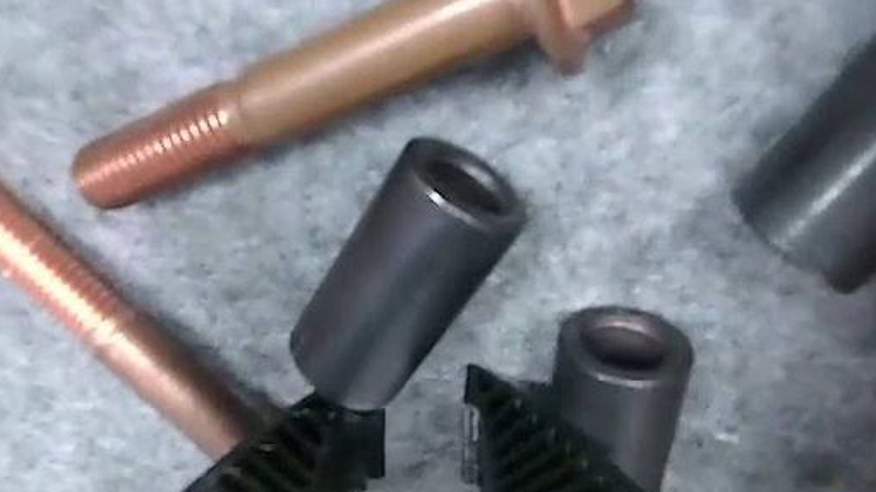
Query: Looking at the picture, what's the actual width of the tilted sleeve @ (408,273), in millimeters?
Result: roughly 17 mm
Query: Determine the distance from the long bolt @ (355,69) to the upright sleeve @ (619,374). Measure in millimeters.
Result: roughly 49 mm
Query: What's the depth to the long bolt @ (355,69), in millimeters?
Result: roughly 87 mm
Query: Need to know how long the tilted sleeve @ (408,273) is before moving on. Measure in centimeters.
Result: roughly 3.8 cm
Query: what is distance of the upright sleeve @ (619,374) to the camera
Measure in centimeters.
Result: roughly 9.8 cm
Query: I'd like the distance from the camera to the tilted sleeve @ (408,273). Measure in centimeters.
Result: roughly 9.3 cm
